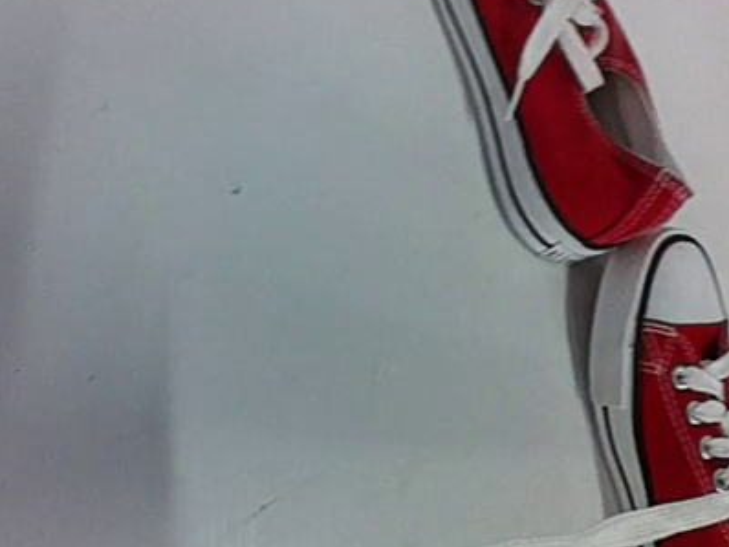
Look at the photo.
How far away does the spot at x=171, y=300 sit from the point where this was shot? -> I'd estimate 213 millimetres.
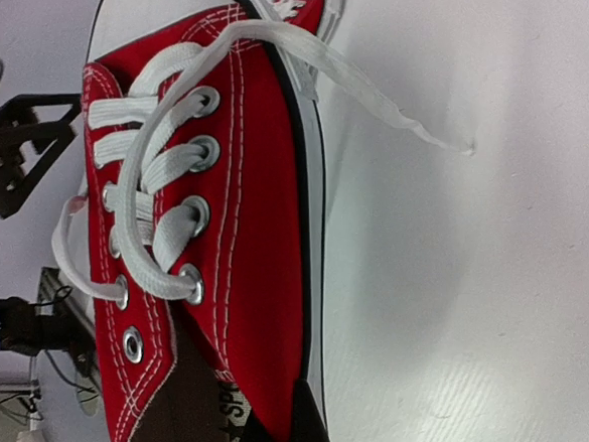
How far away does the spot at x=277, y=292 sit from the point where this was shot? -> I'd estimate 79 millimetres.
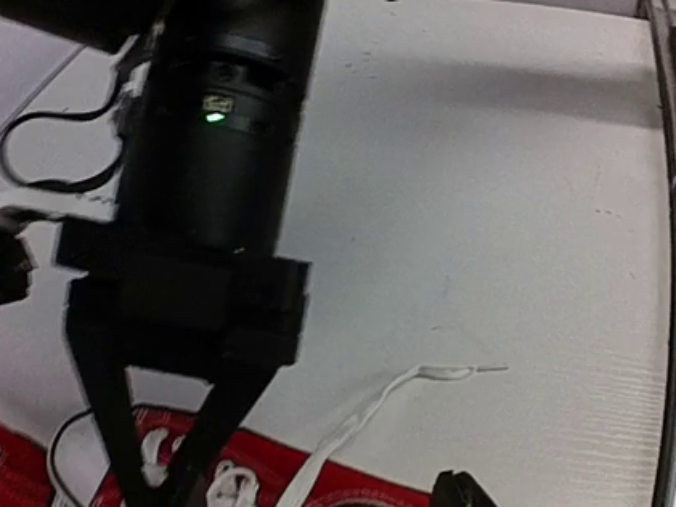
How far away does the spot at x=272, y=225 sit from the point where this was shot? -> I'd estimate 162 millimetres.
